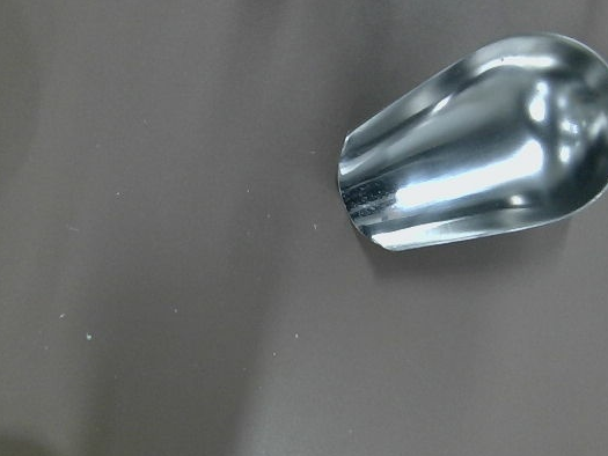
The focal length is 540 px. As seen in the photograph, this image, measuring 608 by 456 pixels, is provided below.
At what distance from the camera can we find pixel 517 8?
31.4cm

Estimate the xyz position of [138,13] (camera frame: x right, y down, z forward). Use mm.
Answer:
(-97, -126, 318)

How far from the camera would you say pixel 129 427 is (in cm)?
29.9

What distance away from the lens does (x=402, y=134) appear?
28.9cm

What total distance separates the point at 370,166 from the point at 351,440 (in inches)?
6.02

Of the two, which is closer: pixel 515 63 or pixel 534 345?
pixel 515 63

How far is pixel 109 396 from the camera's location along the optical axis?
300 mm

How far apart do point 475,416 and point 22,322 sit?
0.260 m

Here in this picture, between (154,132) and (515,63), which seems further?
(154,132)

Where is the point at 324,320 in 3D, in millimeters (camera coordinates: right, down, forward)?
(12, 52, 302)

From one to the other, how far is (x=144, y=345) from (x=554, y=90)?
0.260m

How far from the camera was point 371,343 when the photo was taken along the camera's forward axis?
300 mm

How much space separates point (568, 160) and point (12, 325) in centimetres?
31.5

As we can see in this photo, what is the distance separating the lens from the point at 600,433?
295 mm

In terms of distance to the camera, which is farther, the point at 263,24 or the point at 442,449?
the point at 263,24

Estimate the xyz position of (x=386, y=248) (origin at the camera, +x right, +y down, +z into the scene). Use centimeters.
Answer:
(4.6, 1.1, 29.9)

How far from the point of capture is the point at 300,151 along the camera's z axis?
309mm

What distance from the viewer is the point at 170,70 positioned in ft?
1.031

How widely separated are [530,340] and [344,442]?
0.119 m

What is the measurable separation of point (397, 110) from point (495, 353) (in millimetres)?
146

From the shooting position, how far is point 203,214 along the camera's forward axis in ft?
1.008
